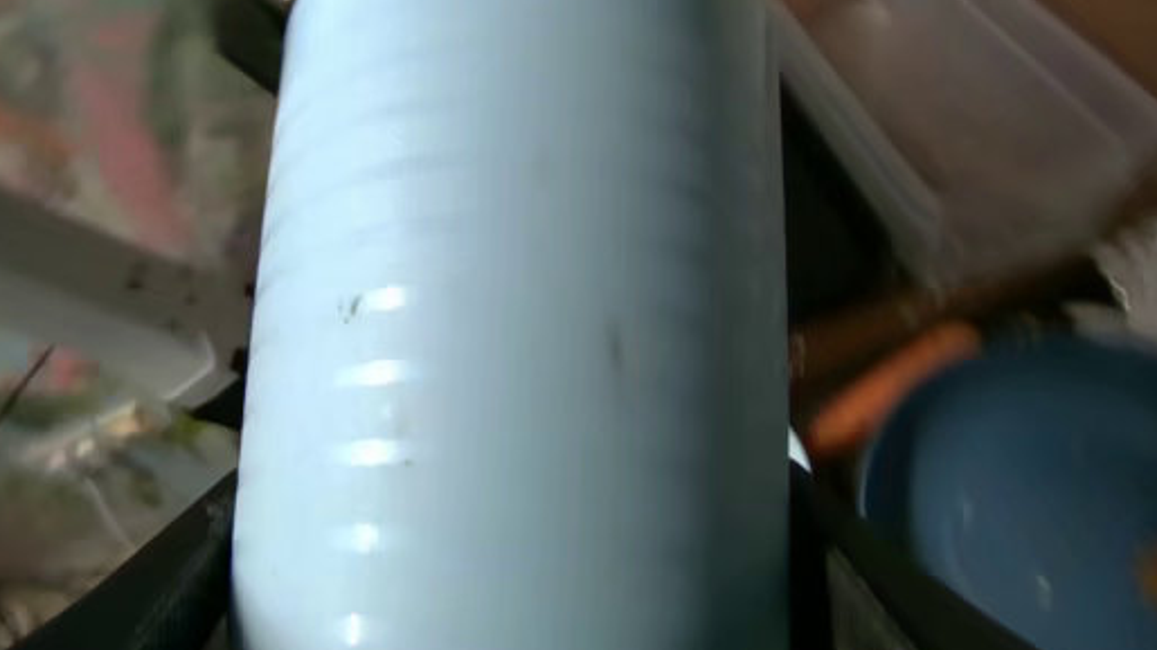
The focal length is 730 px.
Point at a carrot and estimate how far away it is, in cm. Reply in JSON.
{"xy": [849, 419], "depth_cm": 42.2}
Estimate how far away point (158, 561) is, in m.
0.07
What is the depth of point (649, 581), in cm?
6.5
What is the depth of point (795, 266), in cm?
50.9
